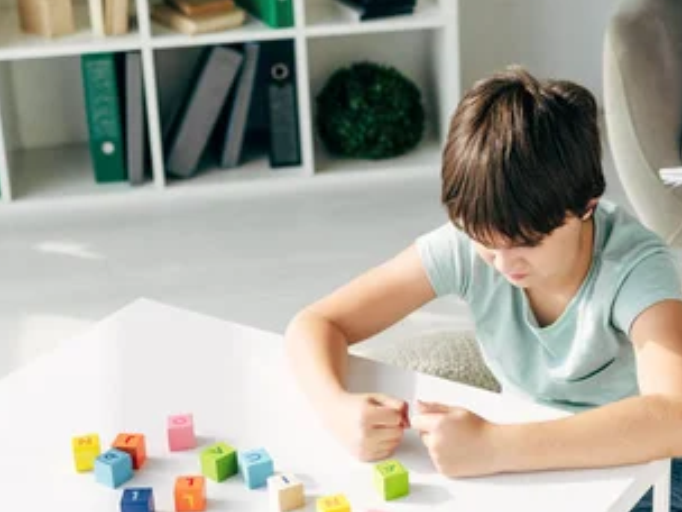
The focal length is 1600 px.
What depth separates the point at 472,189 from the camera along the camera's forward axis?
4.90 ft

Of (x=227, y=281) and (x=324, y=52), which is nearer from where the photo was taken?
(x=227, y=281)

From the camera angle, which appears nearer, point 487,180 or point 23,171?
point 487,180

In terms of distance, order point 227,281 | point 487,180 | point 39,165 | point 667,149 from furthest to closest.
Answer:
point 39,165, point 227,281, point 667,149, point 487,180

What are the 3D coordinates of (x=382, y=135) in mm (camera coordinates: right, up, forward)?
(84, 245, 3254)

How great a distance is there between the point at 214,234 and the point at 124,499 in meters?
1.66

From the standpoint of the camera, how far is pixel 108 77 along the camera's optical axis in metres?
3.17

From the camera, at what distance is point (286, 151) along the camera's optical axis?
327 centimetres

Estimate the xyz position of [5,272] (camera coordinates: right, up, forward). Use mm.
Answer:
(-607, -30, 2960)

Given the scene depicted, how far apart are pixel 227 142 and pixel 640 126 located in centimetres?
110

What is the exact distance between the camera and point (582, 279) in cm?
165

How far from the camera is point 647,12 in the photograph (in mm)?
2467

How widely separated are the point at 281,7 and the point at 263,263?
53cm

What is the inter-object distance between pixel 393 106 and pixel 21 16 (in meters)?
0.76

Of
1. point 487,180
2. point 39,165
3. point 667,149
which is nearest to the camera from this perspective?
point 487,180

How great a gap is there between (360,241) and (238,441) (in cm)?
146

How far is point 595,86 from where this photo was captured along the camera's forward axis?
3523 millimetres

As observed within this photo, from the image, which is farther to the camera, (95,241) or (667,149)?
(95,241)

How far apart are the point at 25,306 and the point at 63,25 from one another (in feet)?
2.09

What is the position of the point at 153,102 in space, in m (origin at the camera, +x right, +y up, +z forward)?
(-0.37, 0.30, 3.15)

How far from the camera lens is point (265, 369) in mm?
1678

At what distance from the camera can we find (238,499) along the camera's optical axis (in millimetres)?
1464

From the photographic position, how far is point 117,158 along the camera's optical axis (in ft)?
10.6
